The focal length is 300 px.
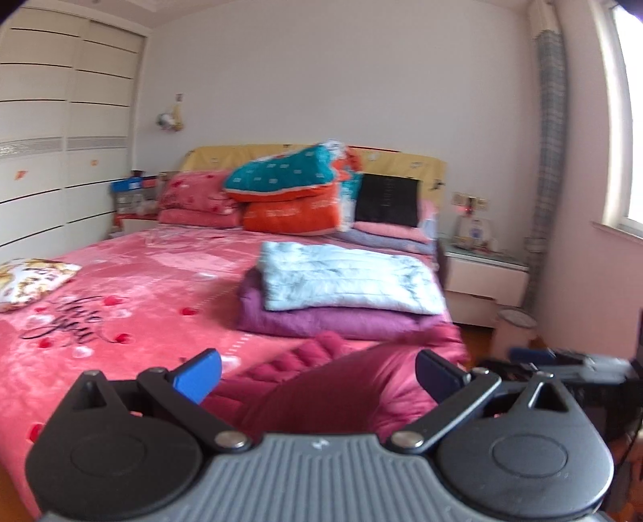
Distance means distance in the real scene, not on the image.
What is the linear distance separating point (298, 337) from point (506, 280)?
1.36 metres

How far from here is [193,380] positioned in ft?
0.34

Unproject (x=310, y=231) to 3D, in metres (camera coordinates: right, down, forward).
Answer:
(-0.057, -0.246, 1.458)

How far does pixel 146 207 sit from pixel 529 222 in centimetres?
278.5

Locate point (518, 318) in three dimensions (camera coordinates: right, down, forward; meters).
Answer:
(1.008, 0.183, 1.306)

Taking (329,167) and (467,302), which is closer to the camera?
(329,167)

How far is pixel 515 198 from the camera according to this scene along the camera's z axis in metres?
1.66

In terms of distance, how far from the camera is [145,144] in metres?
2.11

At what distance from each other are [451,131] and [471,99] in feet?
0.96

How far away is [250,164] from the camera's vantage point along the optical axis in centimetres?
153.0

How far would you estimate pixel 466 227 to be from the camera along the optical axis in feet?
5.83

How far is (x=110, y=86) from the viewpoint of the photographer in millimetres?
1671

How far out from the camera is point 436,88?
5.130 ft

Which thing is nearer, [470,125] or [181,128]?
[470,125]

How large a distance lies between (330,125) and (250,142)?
585 millimetres

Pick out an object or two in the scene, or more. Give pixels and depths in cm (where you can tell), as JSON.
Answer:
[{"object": "white wardrobe", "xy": [60, 160]}, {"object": "pink bed", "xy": [133, 304], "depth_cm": 66.3}, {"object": "white nightstand", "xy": [482, 285], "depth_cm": 149.1}, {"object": "small patterned cushion", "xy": [28, 281]}, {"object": "teal-and-orange quilt", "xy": [293, 188], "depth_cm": 137.2}, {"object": "maroon puffer jacket", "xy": [342, 389]}]

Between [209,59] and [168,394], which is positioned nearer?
[168,394]

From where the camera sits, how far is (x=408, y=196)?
1528 mm
